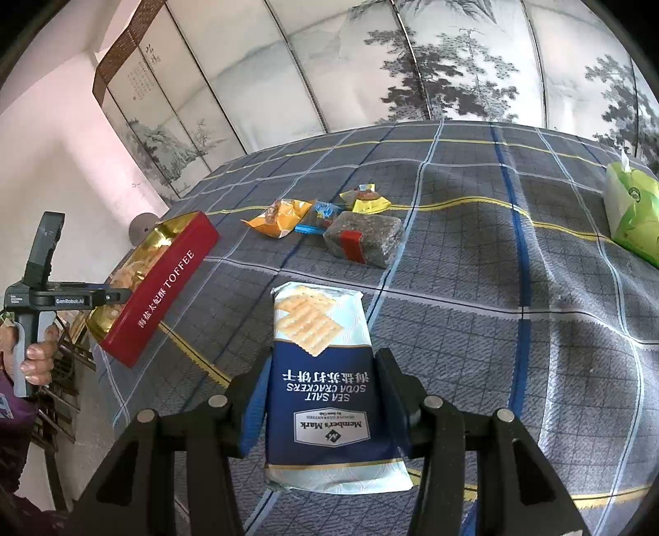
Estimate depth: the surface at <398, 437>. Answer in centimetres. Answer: 7.3
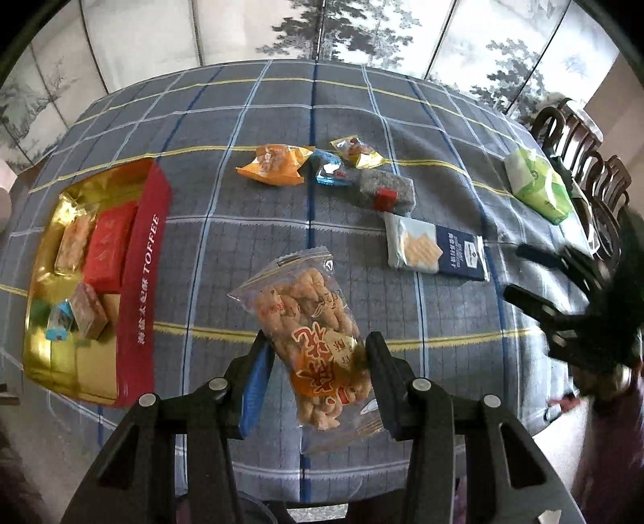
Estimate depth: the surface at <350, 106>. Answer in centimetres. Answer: 31.3
